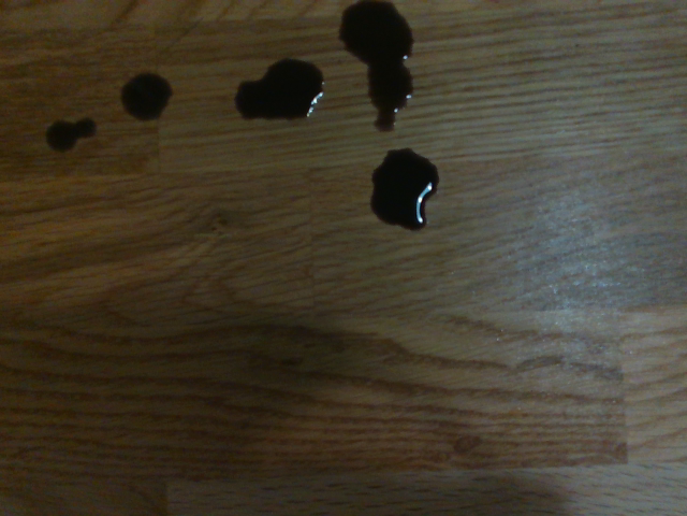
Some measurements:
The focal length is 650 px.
Question: What is the direct line distance between the honey-coloured wooden plank countertop @ (344, 375) and the spill @ (289, 90)?
Answer: 0.102 m

Question: Is the spill @ (289, 90) out past 0.3 m from the camera? (yes/no)
Answer: no

Question: How much distance separates the camera from the honey-coloured wooden plank countertop @ (344, 375)?
Answer: 0.227 m

